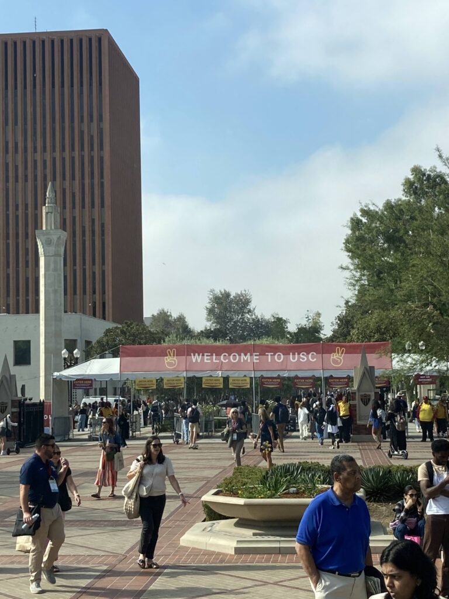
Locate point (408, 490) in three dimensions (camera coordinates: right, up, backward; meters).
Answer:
(1.77, -1.84, -7.90)

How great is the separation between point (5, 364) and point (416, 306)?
55.4 feet

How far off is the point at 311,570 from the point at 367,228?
44.5 m

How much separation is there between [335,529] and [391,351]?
1753 cm

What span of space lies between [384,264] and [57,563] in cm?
3450

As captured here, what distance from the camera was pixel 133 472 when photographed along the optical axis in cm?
959

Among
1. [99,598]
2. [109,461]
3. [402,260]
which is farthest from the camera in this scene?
[402,260]

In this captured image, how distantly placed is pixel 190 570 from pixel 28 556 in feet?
7.88

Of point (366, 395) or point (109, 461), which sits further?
point (366, 395)

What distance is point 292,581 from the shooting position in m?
8.59

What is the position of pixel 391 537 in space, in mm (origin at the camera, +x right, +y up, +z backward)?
(2104, -2985, -10297)

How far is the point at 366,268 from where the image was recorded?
44.0m

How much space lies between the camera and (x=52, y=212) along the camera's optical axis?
4541cm

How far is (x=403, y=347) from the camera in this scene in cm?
2120

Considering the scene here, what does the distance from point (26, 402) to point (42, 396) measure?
985cm

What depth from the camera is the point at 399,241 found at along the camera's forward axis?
4778 centimetres

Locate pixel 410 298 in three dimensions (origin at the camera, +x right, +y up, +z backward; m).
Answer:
(4.85, 0.02, -21.36)

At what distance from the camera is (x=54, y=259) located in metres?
43.3

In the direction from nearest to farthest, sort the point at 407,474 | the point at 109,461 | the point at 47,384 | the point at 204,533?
the point at 204,533 < the point at 407,474 < the point at 109,461 < the point at 47,384

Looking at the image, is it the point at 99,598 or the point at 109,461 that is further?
the point at 109,461

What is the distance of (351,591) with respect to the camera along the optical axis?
5078 mm

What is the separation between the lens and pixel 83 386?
35250 millimetres
